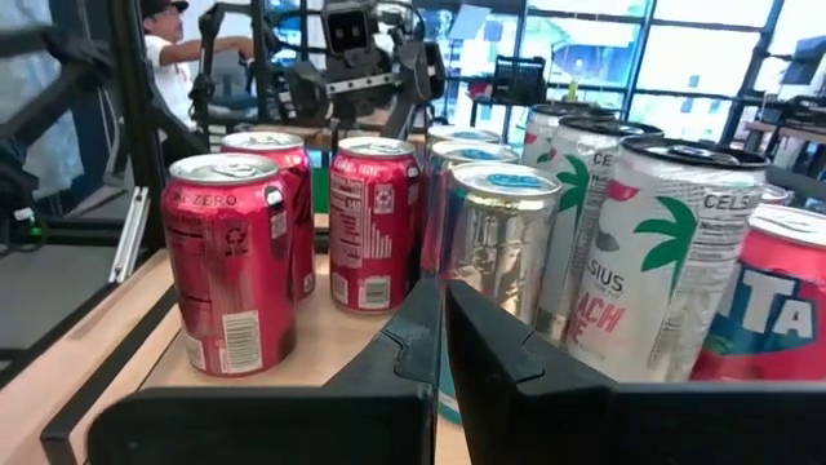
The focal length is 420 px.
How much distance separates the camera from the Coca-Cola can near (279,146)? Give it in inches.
10.7
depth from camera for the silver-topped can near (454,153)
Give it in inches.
9.4
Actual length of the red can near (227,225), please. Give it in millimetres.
127
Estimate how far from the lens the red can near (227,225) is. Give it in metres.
0.204
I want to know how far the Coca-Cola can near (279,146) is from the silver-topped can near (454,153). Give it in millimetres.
115
